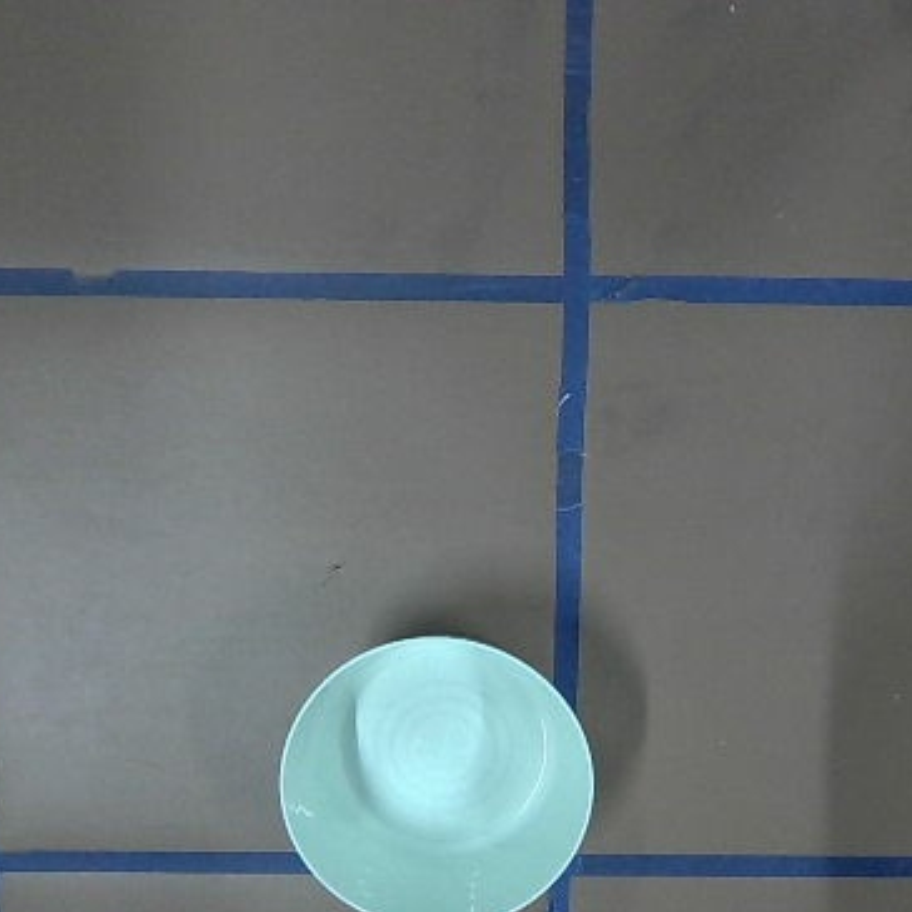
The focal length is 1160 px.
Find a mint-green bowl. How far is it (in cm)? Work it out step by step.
Pixel: (434, 780)
Opposite edges: (279, 785), (595, 785)
Size in pixels = 595 - 279 = 316 px
Real size: about 12.0 cm
Distance from the camera = focal length * real size / size in pixels = 1160 * 12.0 / 316 = 44.1 cm
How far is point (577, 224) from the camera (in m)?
0.435
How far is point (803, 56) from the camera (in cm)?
42.2
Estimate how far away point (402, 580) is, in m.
0.466
